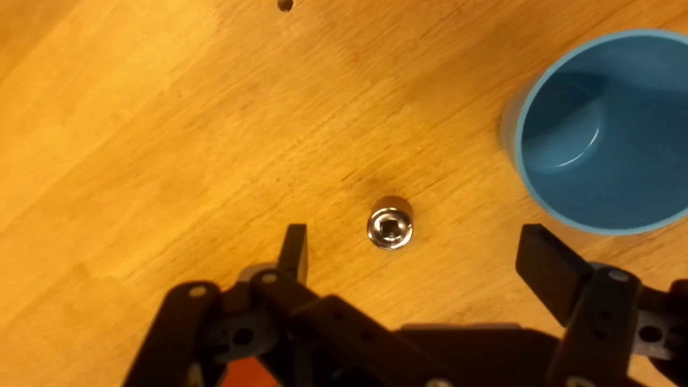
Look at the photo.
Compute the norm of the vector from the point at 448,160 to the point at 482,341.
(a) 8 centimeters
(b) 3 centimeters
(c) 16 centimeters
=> c
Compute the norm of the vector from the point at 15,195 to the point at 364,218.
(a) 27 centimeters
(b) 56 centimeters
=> a
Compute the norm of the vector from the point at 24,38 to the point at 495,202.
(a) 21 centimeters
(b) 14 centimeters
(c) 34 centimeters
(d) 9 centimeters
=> c
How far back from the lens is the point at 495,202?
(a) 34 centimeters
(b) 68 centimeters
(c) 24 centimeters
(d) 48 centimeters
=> c
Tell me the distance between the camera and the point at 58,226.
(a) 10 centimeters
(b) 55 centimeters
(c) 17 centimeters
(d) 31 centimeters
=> d
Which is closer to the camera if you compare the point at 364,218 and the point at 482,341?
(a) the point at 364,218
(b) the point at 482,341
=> b
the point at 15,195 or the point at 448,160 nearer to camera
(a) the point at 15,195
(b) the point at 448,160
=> b
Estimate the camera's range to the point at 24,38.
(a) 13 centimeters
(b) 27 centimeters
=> b
